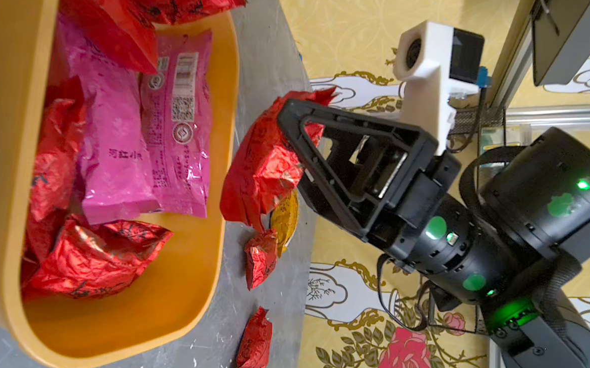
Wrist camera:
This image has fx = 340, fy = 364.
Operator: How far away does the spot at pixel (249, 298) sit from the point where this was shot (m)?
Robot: 0.484 m
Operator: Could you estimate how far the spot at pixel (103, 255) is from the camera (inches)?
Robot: 7.1 in
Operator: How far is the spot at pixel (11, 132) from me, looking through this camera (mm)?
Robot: 134 mm
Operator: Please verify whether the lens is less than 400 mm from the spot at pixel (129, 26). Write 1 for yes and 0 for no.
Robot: 1
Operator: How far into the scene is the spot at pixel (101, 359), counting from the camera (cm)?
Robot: 15.7 cm
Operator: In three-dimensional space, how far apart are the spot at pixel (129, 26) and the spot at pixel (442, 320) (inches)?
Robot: 31.2 in
